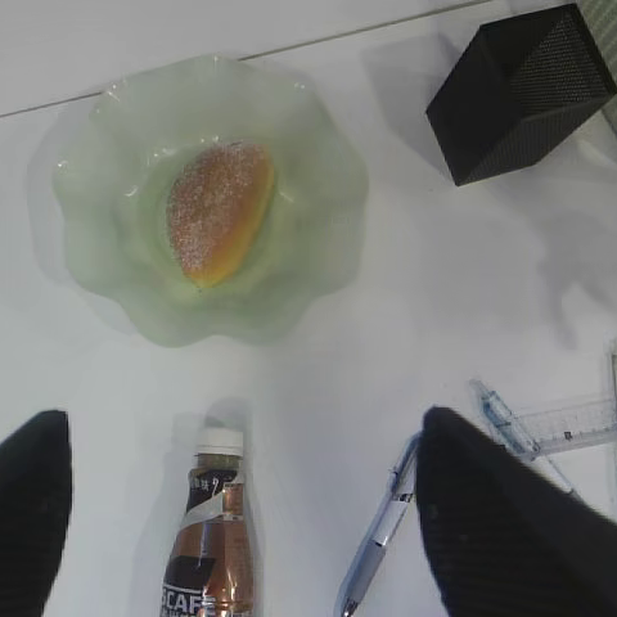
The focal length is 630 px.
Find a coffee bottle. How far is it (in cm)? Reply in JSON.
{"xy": [208, 577], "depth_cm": 37.8}
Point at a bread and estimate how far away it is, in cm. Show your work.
Location: (223, 192)
Edge pixels: (189, 277), (241, 141)
Size in pixels = √((241 − 189)² + (277 − 141)²) = 146 px
Real size ≈ 10.5 cm
Distance = focal length × real size ÷ size in pixels = 630 × 10.5 ÷ 146 = 45.3 cm
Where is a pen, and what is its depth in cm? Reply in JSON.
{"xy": [400, 491], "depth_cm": 44.1}
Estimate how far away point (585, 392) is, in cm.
47.3
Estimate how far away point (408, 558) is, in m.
0.44
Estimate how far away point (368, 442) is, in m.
0.46
